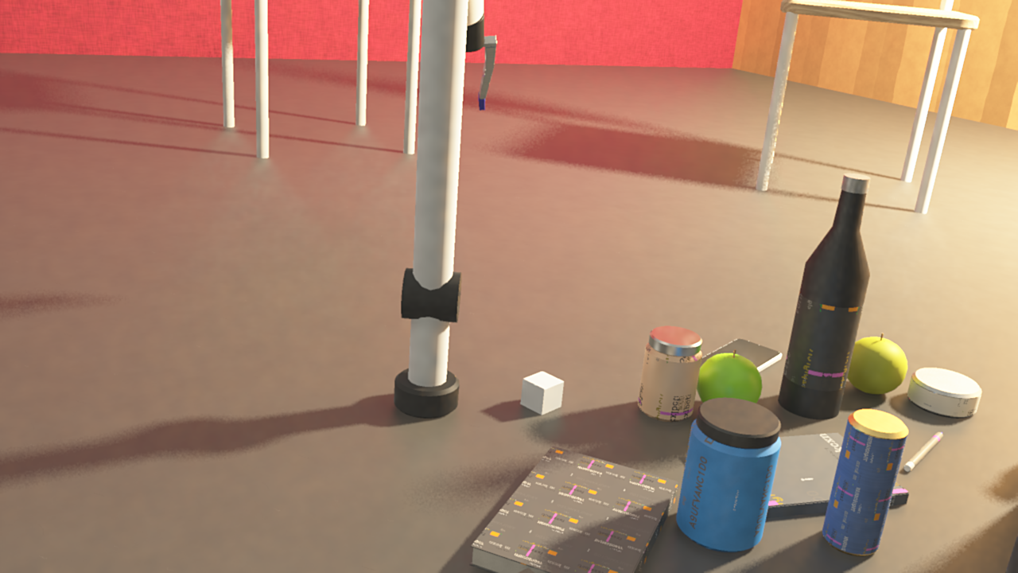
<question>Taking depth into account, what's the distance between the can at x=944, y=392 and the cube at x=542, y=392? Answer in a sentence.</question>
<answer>The cube at x=542, y=392 lies at a distance from the can at x=944, y=392 of about 20.5 inches.</answer>
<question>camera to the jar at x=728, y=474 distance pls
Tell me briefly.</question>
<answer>The camera depth at the jar at x=728, y=474 is 33.0 inches.</answer>
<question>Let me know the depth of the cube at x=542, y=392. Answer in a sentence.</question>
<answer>From where the picture was taken, the cube at x=542, y=392 is about 43.0 inches away.</answer>
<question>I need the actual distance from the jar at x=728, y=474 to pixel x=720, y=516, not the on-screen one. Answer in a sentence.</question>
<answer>Pixel x=720, y=516 lies at a distance from the jar at x=728, y=474 of about 1.7 inches.</answer>
